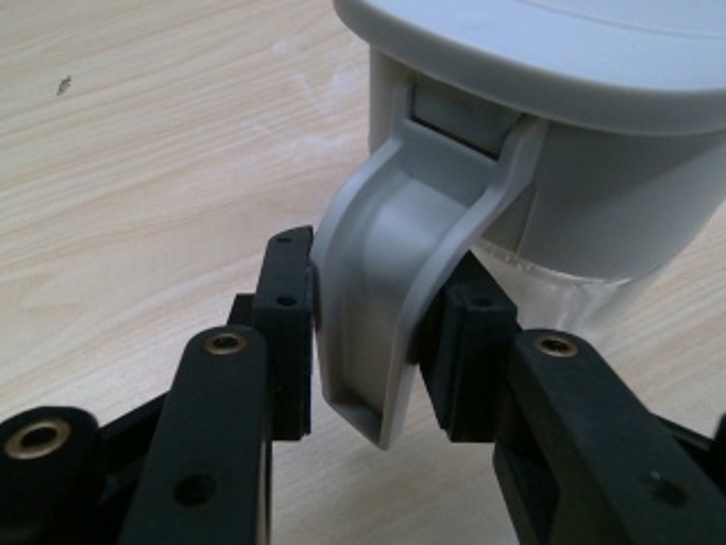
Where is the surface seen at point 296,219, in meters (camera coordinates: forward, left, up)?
(0.197, 0.027, 0.021)

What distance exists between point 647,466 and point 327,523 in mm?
106

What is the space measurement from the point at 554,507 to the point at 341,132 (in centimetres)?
18.4

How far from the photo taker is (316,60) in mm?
252

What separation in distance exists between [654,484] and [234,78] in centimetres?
24.8

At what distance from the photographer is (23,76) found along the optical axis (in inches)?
10.07

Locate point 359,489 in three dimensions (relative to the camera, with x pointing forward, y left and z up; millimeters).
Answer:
(143, 1, -63)

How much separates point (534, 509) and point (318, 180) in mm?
160

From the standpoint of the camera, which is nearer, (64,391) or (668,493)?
(668,493)

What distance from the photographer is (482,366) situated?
0.083 m

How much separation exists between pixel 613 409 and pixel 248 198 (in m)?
0.167

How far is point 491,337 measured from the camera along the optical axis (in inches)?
3.20

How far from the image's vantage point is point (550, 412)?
0.065m

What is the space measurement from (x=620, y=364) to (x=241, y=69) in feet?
0.711

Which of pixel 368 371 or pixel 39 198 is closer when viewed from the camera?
pixel 368 371

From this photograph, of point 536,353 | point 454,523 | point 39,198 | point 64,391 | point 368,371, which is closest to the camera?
point 536,353

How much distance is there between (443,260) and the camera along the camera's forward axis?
83mm

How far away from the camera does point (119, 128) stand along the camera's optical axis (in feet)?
0.754

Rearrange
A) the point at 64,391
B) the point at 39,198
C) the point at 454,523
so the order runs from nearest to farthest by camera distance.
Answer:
the point at 454,523 → the point at 64,391 → the point at 39,198

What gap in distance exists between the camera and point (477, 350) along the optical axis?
0.082 m

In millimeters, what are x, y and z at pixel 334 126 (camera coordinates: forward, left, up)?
(225, 13, 67)

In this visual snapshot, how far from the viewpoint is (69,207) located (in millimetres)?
203
